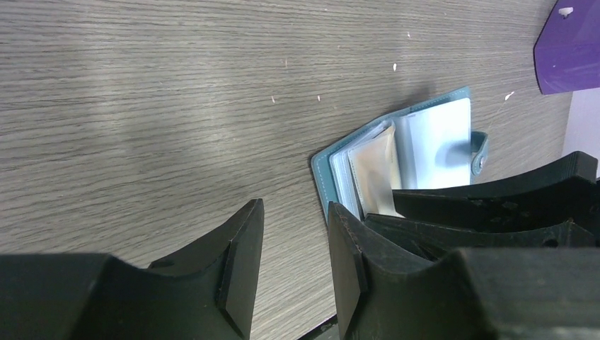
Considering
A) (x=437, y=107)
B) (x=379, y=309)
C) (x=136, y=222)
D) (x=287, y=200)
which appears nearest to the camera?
(x=379, y=309)

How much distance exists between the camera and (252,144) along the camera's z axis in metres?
0.17

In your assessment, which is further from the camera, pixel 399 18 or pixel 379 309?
pixel 399 18

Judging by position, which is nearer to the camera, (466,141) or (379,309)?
(379,309)

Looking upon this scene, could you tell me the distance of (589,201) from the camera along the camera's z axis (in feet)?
0.48

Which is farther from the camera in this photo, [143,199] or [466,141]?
[466,141]

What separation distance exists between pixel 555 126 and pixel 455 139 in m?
0.41

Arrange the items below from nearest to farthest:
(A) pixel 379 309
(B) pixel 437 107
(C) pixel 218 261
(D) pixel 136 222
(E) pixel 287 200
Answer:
1. (A) pixel 379 309
2. (C) pixel 218 261
3. (D) pixel 136 222
4. (E) pixel 287 200
5. (B) pixel 437 107

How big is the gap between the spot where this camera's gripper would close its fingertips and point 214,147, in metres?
0.05

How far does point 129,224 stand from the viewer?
143 mm

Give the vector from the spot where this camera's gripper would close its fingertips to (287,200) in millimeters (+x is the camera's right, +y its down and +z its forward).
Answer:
(-5, 1, 48)

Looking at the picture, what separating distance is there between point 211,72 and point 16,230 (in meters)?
0.10

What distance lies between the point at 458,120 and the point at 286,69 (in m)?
0.15

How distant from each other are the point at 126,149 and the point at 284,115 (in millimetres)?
87

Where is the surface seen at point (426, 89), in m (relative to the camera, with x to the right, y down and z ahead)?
(0.111, -0.072, 0.268)

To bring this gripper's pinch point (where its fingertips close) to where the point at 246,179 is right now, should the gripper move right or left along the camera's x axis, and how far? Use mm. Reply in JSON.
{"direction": "left", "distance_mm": 28}

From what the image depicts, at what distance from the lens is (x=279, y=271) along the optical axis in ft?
0.67

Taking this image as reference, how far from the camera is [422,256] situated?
186 millimetres

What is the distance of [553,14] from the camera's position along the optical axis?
0.40 metres

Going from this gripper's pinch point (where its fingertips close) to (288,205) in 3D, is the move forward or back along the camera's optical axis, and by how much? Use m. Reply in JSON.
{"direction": "forward", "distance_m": 0.049}

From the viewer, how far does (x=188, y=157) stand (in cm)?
15.4

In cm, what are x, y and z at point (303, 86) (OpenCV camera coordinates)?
(0.2, -5.2, 18.9)

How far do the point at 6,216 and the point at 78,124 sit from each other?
43mm

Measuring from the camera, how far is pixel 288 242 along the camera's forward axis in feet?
0.67

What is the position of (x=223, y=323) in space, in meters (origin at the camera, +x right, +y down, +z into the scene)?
(-0.018, 0.036, 0.073)

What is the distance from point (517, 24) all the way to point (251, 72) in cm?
36.2

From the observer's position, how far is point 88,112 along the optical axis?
126 millimetres
